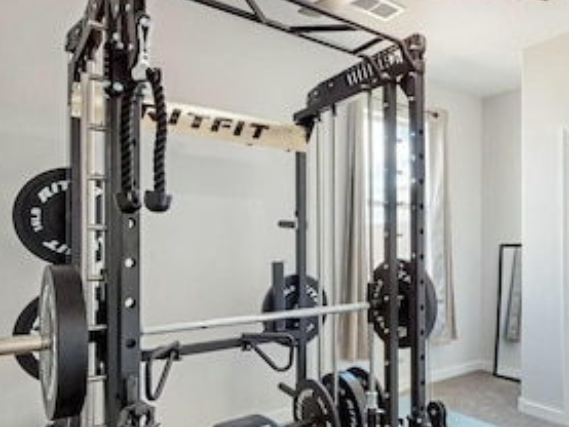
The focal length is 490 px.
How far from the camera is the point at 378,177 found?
392cm

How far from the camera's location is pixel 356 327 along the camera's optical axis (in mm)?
3710

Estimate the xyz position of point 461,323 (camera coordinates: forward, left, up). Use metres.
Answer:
(4.63, -1.78, -1.10)

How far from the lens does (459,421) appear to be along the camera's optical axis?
3339mm

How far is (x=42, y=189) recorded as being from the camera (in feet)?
7.55

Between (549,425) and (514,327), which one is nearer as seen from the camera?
(549,425)

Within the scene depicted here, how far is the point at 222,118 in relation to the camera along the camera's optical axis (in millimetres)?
2483

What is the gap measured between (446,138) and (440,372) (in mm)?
2199

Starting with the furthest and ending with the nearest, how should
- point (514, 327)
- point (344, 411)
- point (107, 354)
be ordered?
point (514, 327)
point (344, 411)
point (107, 354)

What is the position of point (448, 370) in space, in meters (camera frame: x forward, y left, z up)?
(4.47, -1.60, -1.52)

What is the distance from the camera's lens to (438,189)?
4342mm

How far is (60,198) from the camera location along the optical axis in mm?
2311

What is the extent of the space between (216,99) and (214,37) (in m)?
0.40

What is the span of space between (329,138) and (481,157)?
2.02m

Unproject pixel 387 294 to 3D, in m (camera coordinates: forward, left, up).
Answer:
(2.11, -0.47, -0.37)

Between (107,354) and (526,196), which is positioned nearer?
(107,354)

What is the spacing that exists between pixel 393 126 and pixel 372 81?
282 mm

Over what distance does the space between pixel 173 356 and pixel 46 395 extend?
0.63 metres

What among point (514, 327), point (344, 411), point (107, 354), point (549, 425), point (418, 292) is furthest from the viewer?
point (514, 327)

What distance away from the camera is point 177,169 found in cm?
313

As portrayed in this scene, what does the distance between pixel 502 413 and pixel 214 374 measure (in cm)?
218

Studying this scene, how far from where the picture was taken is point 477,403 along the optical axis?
3.74 meters

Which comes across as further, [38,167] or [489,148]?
[489,148]
